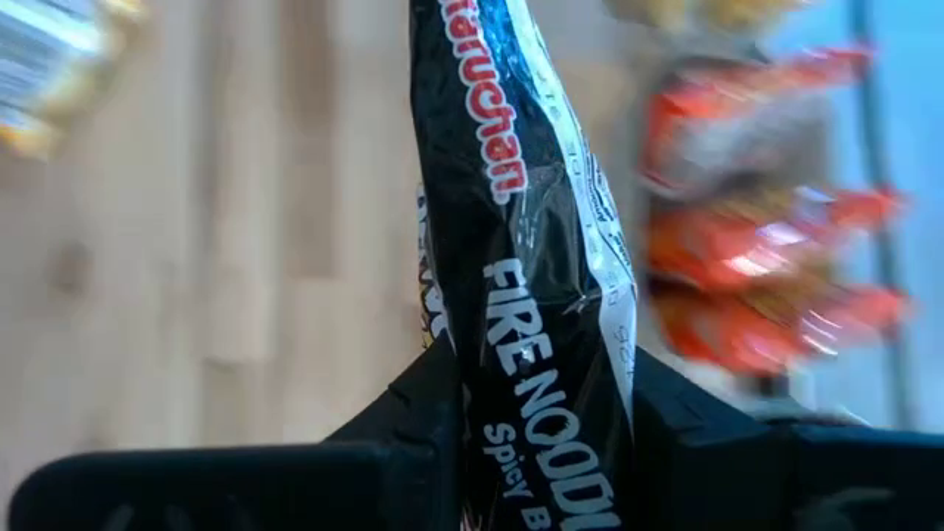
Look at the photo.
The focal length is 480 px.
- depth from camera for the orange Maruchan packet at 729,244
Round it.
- 27 cm
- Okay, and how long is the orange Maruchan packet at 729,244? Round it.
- 15 cm
